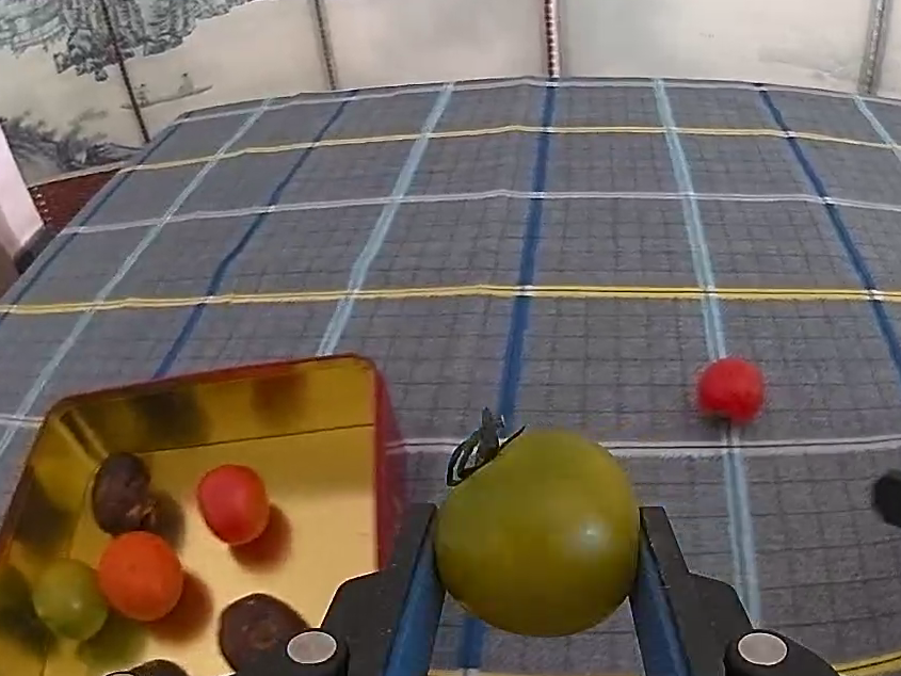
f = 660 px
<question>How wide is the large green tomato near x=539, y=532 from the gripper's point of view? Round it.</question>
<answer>3 centimetres</answer>
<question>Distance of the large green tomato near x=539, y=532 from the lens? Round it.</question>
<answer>10 centimetres</answer>
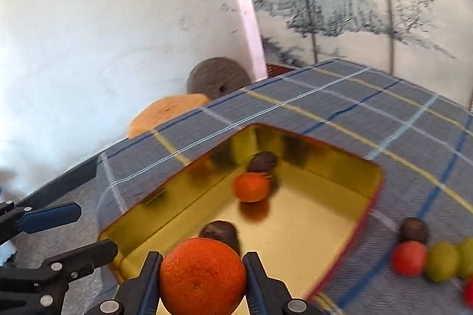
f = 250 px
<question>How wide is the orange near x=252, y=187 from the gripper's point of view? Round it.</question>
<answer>4 centimetres</answer>
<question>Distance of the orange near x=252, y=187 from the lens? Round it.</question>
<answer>25 centimetres</answer>
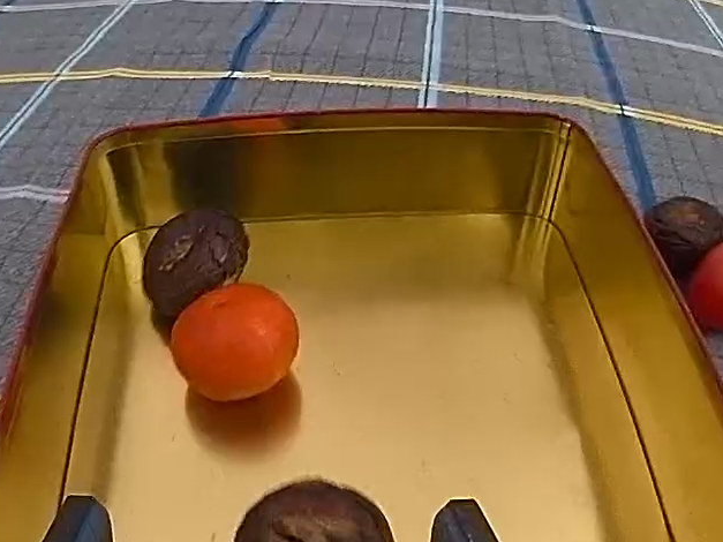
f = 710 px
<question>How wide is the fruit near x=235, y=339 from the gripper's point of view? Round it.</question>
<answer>4 centimetres</answer>
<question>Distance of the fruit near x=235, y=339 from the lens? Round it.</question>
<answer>20 centimetres</answer>
